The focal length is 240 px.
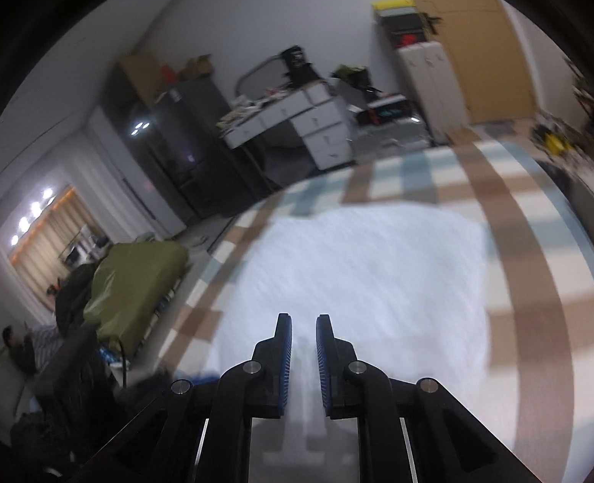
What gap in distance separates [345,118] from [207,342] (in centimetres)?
154.7

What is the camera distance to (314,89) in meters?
1.336

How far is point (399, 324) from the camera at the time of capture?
6.05 inches

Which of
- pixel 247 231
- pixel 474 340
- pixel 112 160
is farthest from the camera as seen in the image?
pixel 112 160

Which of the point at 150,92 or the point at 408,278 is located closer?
the point at 408,278

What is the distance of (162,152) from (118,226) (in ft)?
4.515

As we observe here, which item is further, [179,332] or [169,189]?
[169,189]

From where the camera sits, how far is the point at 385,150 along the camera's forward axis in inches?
47.34

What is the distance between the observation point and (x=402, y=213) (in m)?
0.227

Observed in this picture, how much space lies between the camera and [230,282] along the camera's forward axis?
0.419 m

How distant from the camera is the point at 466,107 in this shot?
1263mm

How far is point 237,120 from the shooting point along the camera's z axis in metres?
1.661

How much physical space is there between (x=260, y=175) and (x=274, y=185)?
17.4cm

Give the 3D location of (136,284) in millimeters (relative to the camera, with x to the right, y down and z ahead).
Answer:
(-307, 75, 367)

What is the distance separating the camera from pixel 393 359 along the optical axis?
0.136 m

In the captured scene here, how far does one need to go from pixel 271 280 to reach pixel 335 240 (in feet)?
0.244

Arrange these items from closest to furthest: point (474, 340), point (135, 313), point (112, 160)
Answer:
point (474, 340), point (135, 313), point (112, 160)

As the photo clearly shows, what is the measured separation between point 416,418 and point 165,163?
2.792 metres

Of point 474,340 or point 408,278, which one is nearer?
point 474,340

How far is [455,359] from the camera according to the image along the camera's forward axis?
4.78 inches

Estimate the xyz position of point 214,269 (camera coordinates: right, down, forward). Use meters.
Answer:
(-0.182, 0.059, 0.493)

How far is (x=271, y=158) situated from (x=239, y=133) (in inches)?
15.46

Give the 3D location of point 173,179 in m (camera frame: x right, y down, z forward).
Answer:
(-1.393, -0.726, 2.345)
